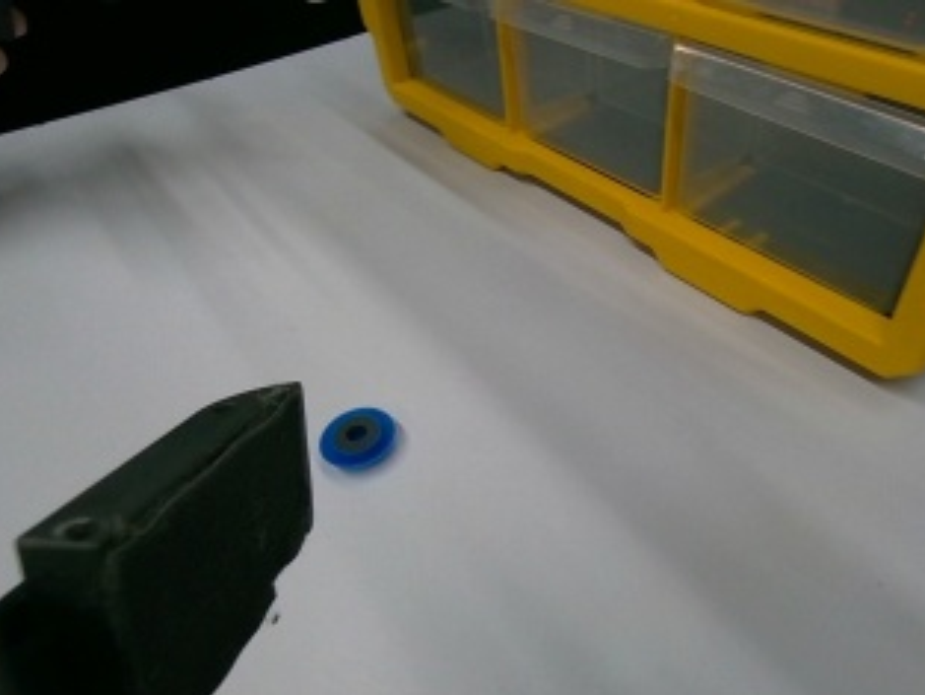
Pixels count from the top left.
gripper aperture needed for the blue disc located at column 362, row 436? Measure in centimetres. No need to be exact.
3 centimetres
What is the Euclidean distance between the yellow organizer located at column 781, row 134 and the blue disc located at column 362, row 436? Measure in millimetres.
204 millimetres
